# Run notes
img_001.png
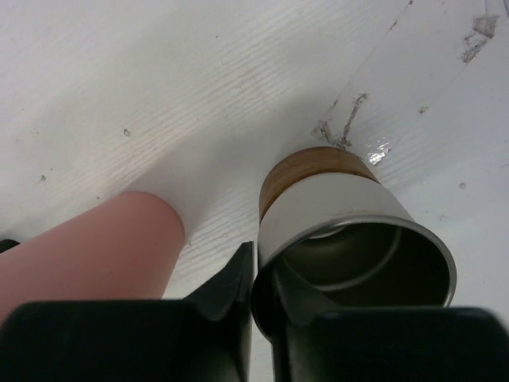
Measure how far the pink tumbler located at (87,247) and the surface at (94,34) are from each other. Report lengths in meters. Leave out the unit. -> 0.120
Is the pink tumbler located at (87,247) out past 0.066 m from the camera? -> Yes.
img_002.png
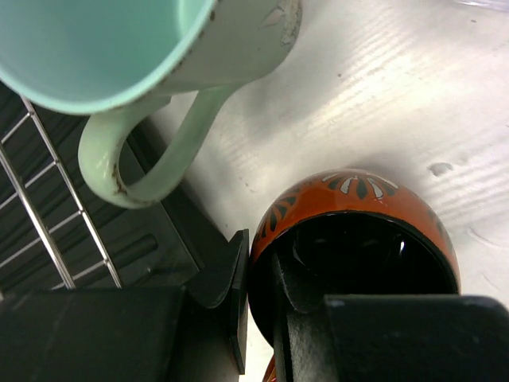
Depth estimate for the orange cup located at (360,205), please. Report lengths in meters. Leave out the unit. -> 0.100
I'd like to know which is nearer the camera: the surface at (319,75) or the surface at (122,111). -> surface at (122,111)
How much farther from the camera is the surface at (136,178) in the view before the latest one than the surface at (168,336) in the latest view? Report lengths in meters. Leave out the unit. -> 0.172
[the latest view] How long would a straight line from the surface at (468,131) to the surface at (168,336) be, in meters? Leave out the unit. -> 0.161
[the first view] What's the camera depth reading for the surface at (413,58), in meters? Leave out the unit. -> 0.160
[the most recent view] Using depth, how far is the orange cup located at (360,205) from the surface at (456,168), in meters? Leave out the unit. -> 0.081
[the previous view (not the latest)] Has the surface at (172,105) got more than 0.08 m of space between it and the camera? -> Yes.
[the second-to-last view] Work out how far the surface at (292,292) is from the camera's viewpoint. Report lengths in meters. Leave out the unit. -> 0.087
